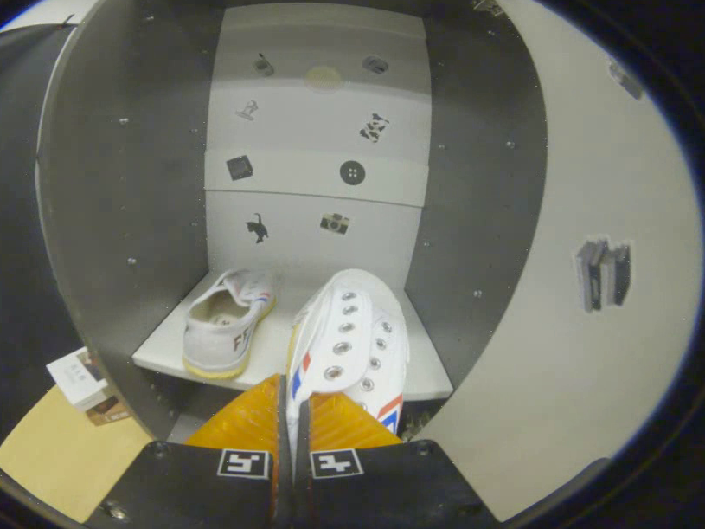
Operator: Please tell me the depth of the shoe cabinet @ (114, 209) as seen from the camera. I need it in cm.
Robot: 18.5 centimetres
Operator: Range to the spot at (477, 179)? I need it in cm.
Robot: 27.4 centimetres
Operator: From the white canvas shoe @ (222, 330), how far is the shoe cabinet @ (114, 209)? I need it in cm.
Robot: 16.5 centimetres
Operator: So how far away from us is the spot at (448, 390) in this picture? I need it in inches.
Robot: 10.2 inches
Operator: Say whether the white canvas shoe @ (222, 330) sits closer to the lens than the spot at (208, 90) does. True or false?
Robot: true
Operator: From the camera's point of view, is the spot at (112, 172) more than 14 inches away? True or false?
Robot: false
